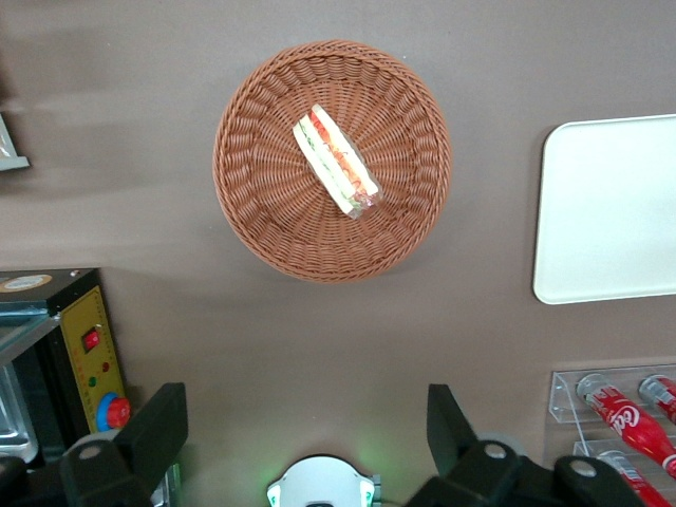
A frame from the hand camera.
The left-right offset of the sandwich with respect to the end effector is nine millimetres to the right.
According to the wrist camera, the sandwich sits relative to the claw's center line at one hundred eleven millimetres up.
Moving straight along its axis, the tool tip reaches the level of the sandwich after three hundred nineteen millimetres.
